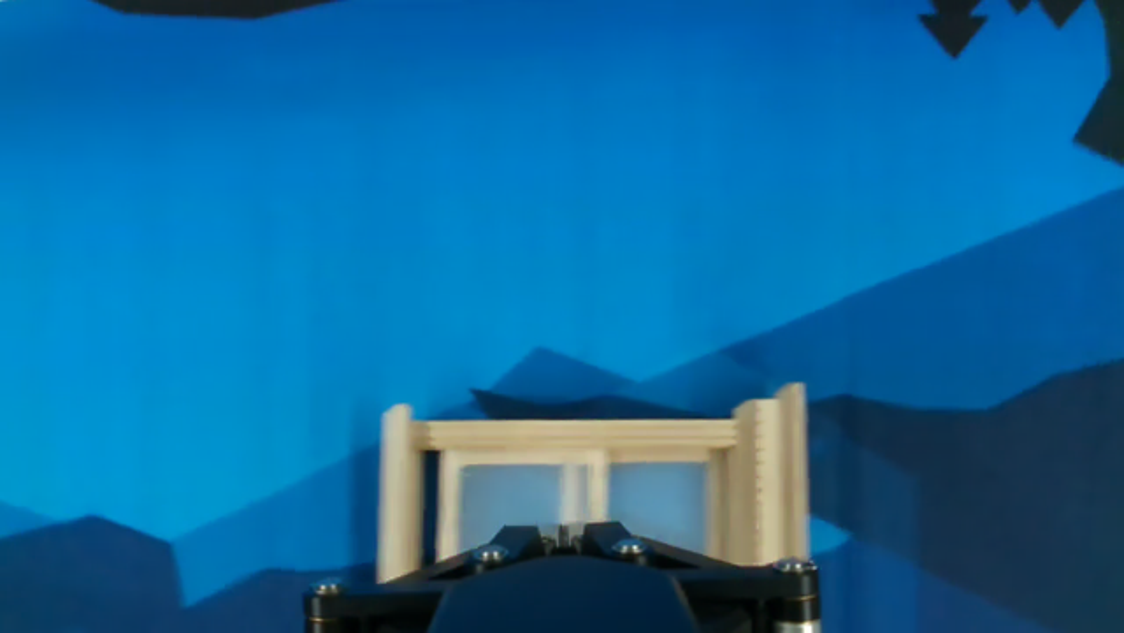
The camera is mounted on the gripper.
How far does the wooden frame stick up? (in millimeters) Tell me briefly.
As it sits, the wooden frame is 25 millimetres tall.
